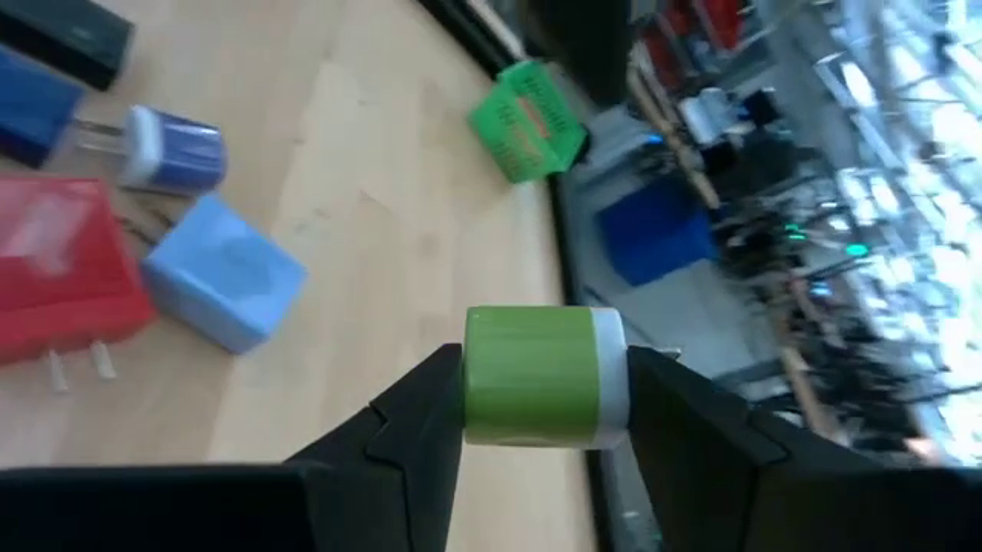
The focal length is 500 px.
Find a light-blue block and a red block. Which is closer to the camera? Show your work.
Light-blue block: at (223, 278), depth ≈ 20.0 cm
Red block: at (72, 298), depth ≈ 15.7 cm
Compare the depths: 15.7 < 20.0
Answer: red block
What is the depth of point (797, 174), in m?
4.316
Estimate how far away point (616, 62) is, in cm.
16.8
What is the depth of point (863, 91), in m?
4.136
